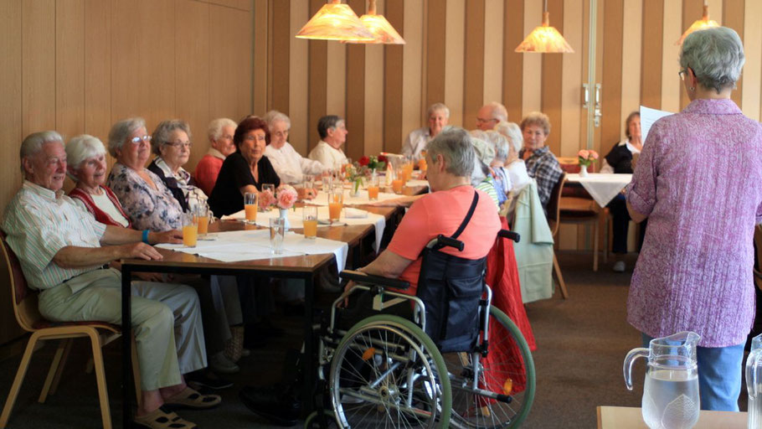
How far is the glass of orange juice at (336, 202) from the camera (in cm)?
450.0
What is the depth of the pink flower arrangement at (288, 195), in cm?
420.3
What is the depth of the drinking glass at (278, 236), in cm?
349.4
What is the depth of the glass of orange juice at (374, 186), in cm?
552.0
